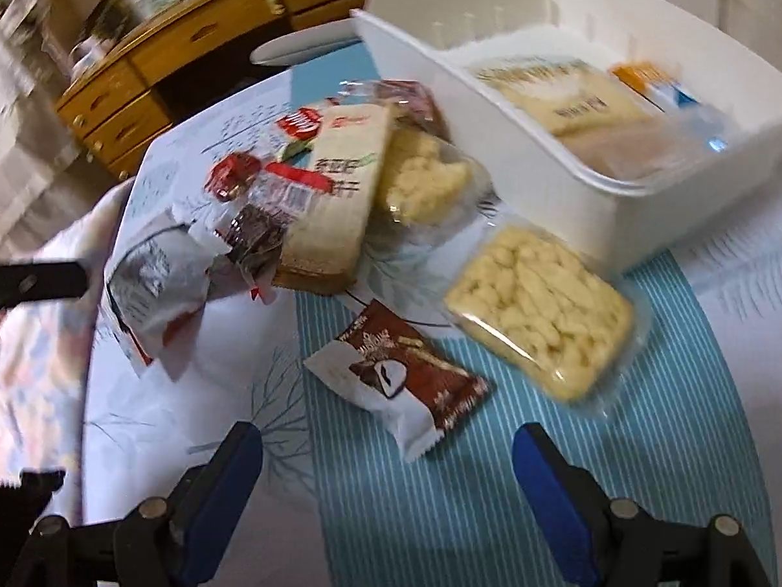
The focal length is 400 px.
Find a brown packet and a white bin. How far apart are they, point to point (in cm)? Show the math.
Brown packet: pixel (380, 364), depth ≈ 19.6 cm
White bin: pixel (430, 27), depth ≈ 31.5 cm
Gap across the image ≈ 31.7 cm
Depth gap = 31.5 - 19.6 = 11.9 cm
Total distance = √(gap across the image² + depth gap²) = √(31.7² + 11.9²) = 33.9 cm
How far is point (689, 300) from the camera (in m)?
0.177
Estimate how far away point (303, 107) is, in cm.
33.0
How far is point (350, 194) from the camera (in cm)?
22.3
